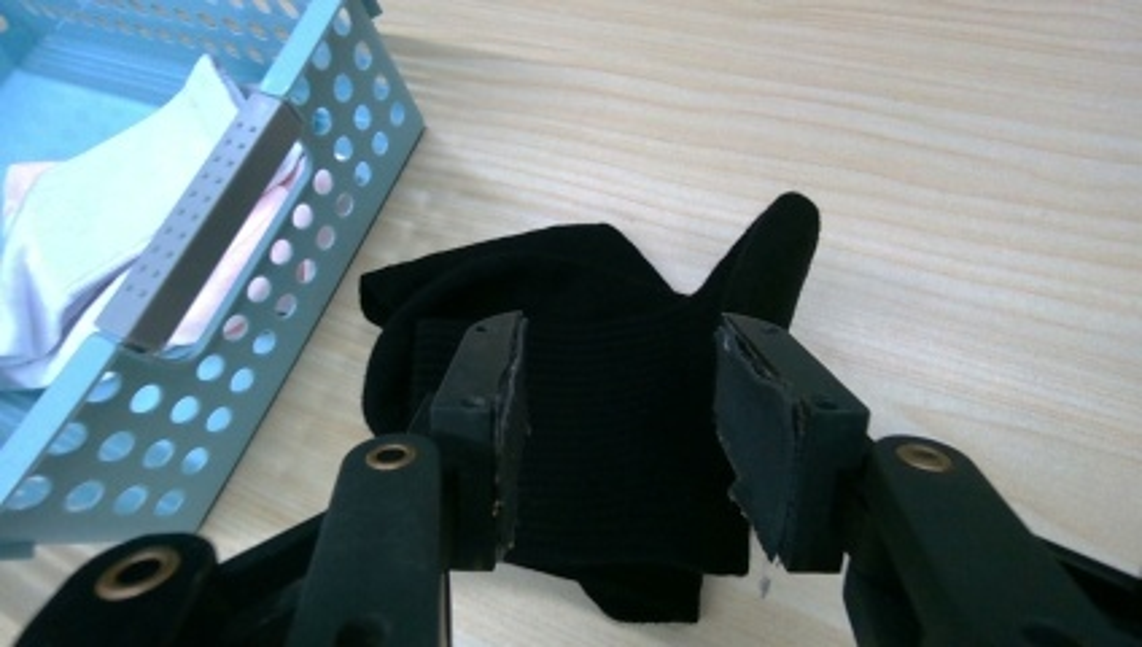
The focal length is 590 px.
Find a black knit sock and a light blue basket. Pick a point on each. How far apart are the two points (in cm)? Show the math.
Black knit sock: pixel (631, 524), depth ≈ 16.2 cm
Light blue basket: pixel (125, 440), depth ≈ 16.9 cm
Difference in the image plane ≈ 14.8 cm
Depth difference = 16.9 - 16.2 = 0.7 cm
Distance = sqrt(difference in the image plane^2 + depth difference^2) = sqrt(14.8^2 + 0.7^2) = 14.8 cm
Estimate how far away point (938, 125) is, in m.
0.217
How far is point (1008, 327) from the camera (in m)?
0.187
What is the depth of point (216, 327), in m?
0.187
